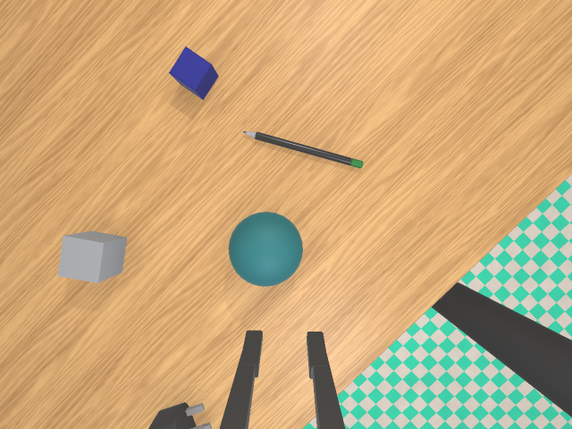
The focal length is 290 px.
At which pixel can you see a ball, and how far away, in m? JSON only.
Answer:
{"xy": [265, 248], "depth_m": 0.229}

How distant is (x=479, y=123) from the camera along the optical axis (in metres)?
0.28

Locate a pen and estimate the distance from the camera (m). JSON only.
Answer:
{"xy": [306, 149], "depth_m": 0.282}

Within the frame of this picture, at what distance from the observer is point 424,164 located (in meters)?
0.29

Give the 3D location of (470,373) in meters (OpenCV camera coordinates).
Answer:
(0.769, 0.661, 1.206)

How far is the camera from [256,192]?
293mm

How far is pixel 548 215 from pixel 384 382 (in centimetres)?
95.0

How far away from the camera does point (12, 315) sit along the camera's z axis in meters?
0.30

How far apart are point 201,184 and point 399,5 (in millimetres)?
260

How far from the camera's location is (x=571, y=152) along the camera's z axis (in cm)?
28.5

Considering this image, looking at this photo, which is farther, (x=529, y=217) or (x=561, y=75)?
(x=529, y=217)

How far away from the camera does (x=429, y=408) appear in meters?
1.22

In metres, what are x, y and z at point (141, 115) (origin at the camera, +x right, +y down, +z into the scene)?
(-0.144, -0.099, 0.290)

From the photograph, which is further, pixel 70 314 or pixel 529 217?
pixel 529 217

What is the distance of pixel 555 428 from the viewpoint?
47.83 inches

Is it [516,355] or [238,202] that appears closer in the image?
[238,202]

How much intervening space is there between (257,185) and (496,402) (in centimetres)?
153.0

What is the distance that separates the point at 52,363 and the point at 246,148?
0.31 metres

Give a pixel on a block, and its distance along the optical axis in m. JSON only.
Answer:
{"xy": [91, 256], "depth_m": 0.261}

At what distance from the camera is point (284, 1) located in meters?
0.28
